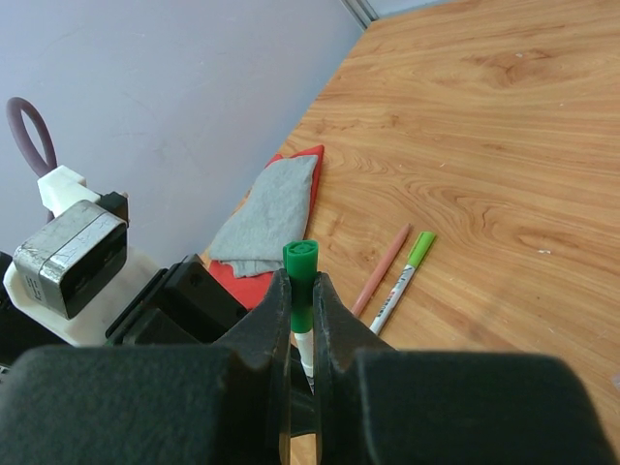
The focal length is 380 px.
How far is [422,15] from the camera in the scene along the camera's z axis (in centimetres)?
65.8

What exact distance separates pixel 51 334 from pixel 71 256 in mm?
85

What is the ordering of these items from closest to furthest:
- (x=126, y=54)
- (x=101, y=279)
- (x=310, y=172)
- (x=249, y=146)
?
1. (x=101, y=279)
2. (x=310, y=172)
3. (x=126, y=54)
4. (x=249, y=146)

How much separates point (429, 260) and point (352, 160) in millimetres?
244

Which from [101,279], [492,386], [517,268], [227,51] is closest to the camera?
[492,386]

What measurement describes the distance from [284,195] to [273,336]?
51.1 centimetres

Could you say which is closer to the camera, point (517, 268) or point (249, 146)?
point (517, 268)

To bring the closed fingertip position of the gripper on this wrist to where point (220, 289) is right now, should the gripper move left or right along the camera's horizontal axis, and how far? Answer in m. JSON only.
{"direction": "left", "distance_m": 0.043}

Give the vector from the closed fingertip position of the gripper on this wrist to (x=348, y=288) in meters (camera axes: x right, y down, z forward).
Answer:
(0.054, 0.048, 0.290)

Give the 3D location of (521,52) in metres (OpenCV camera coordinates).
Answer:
(0.254, -0.210, 0.442)

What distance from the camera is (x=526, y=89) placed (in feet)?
1.338

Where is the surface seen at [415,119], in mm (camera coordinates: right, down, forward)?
(149, -153, 520)

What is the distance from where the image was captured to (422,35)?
0.624 m

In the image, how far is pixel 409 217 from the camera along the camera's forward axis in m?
0.431

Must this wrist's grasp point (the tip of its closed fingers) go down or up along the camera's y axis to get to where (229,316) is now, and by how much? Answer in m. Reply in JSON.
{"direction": "down", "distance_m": 0.028}

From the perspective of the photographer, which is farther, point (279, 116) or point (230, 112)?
point (279, 116)

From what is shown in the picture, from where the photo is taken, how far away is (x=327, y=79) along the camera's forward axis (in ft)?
2.785

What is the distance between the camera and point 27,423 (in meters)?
0.029

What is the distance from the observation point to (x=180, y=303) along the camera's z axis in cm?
20.2

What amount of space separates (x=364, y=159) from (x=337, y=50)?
0.411 m

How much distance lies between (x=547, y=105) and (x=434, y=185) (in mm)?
135

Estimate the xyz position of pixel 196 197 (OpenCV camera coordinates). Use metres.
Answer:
(-0.234, -0.069, 0.794)

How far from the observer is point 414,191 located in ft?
1.470

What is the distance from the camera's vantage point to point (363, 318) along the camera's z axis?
0.400 metres

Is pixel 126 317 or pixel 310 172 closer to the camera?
pixel 126 317

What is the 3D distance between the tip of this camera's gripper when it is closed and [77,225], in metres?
0.100

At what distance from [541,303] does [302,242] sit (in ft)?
0.784
